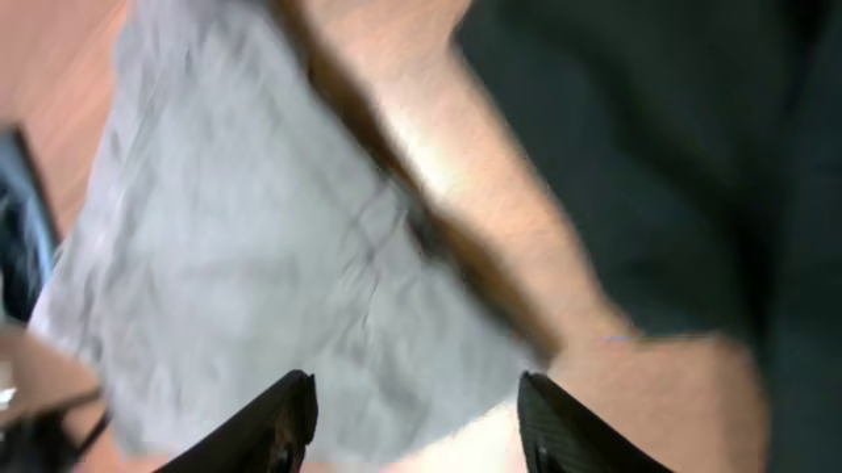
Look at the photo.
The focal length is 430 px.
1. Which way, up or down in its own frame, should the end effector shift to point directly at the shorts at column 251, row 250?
down
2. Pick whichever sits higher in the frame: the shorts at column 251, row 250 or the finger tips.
the shorts at column 251, row 250
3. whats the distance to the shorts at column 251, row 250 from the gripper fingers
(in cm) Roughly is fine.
23 cm
